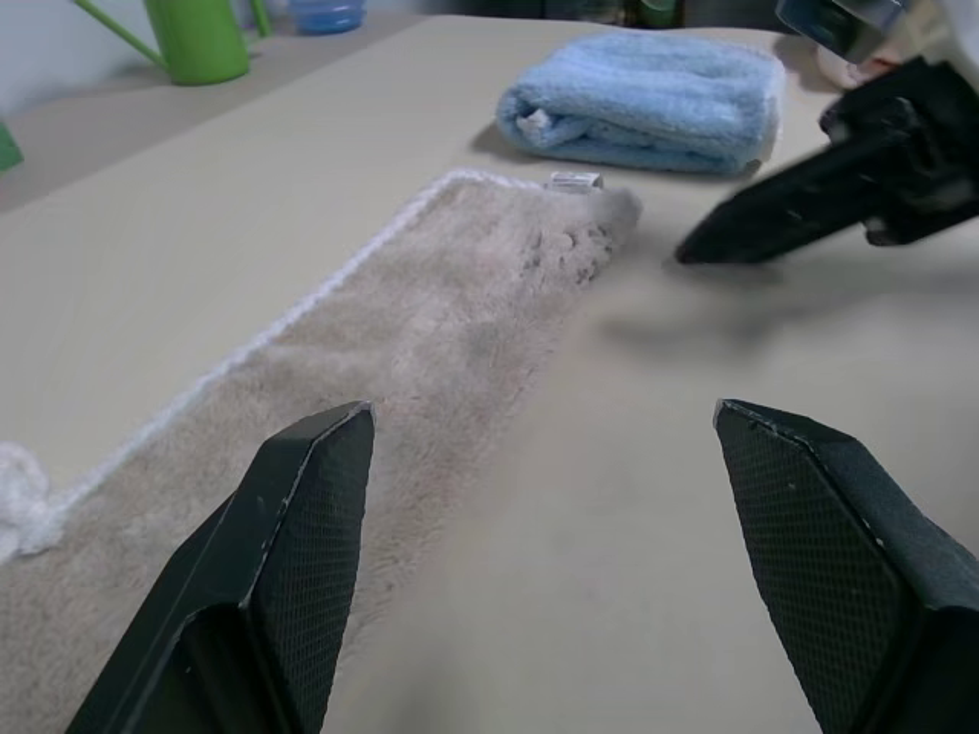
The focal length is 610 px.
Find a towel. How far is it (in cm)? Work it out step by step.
Location: (623, 98)
Endpoints: (512, 84), (778, 114)
Apparent span = √((778 - 512)² + (114 - 84)²) = 268 px
Actual span ≈ 14.8 cm
Distance = focal length × actual span / apparent span = 610 × 14.8 / 268 = 33.7 cm
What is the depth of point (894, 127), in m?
0.198
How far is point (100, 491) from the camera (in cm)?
18.0
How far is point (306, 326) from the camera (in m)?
0.239
